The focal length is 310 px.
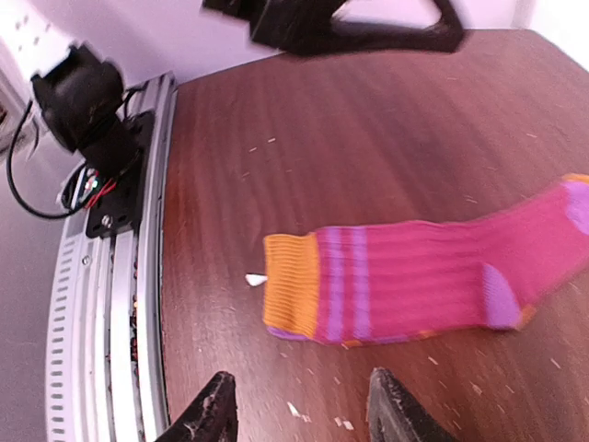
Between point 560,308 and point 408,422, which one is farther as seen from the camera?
point 560,308

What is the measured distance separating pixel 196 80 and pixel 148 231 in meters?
0.275

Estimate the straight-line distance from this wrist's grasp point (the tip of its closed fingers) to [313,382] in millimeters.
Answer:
113

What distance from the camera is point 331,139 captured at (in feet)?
1.024

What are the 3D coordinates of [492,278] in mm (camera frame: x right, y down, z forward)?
(137, 42, 189)

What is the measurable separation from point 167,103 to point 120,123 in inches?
5.45

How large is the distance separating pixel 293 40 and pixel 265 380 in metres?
0.200

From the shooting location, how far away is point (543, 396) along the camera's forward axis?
0.493ft

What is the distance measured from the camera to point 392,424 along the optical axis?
70 millimetres

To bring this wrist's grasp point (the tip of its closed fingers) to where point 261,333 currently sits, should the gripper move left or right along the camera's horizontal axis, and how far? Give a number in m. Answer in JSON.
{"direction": "left", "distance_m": 0.028}

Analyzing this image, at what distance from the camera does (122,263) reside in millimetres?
263

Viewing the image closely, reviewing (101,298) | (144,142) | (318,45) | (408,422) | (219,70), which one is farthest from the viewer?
(219,70)

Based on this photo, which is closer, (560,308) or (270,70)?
(560,308)

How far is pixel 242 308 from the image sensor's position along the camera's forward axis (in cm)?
22.8

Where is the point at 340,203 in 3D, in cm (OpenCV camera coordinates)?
(3.6, -1.4, 26.7)

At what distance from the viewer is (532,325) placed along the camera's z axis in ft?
0.592

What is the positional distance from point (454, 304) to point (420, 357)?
4.4 cm

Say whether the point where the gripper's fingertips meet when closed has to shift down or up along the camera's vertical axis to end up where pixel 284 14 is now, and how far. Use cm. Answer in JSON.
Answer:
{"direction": "up", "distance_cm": 11.6}

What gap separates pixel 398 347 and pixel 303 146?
20.9cm

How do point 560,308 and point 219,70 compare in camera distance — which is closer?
point 560,308

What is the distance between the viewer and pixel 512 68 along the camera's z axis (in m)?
0.356

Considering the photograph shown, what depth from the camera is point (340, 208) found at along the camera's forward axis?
0.264m

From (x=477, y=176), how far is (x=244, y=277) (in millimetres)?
229

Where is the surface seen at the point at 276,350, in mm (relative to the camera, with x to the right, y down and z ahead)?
(-15, 92, 207)

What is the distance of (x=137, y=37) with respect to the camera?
397 mm

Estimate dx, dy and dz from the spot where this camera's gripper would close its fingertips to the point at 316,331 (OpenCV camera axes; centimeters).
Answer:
(1.0, 2.1, 11.1)

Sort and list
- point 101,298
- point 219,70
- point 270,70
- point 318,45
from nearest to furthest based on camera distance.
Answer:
1. point 318,45
2. point 101,298
3. point 270,70
4. point 219,70
